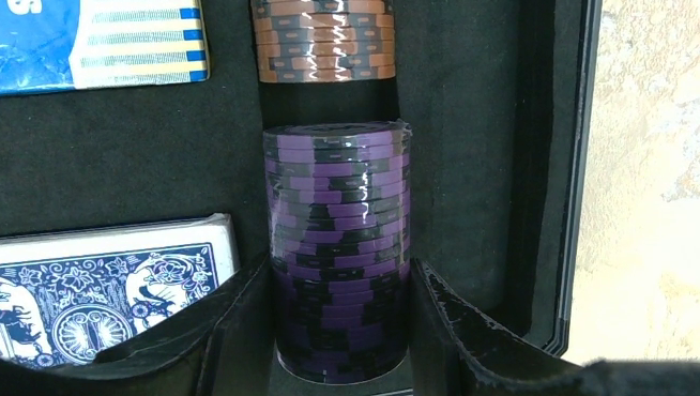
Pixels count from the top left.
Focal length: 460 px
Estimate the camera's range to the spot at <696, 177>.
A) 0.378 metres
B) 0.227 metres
B
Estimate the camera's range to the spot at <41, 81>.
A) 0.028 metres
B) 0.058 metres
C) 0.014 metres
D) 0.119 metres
D
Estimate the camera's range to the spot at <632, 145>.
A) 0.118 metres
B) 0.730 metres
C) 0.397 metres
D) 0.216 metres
D
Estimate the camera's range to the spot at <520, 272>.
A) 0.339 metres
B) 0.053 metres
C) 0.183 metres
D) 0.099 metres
C
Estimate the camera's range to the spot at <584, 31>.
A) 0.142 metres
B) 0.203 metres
A
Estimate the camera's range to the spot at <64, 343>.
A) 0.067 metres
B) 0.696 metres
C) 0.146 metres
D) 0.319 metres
C
